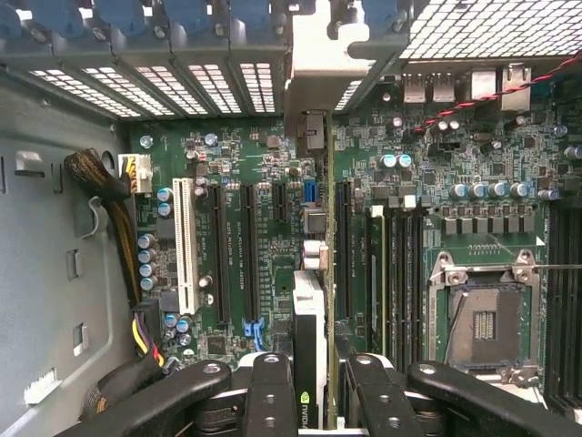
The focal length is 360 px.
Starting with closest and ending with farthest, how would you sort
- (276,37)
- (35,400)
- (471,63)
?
(276,37) < (35,400) < (471,63)

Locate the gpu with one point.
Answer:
(309, 301)

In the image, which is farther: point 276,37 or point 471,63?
point 471,63

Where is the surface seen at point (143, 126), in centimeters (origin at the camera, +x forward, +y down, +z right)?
(22.9, -6.2, -9.4)

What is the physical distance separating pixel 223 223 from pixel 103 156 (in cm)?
8.2

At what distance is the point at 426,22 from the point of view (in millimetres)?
150

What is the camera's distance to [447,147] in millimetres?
222

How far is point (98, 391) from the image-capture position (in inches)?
6.86

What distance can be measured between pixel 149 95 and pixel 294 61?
87 millimetres

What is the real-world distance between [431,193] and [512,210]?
0.06 m

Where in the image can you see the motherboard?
(265, 147)

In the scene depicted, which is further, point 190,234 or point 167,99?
point 190,234

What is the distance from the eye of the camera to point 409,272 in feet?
0.78

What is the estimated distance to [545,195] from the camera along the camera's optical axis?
23.1 cm

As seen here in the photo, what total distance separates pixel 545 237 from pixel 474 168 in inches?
2.67

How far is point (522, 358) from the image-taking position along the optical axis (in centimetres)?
24.3

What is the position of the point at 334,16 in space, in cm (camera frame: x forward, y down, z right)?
(12.0, -7.0, 1.5)

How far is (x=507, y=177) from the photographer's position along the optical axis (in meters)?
0.23

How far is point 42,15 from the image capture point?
110 mm
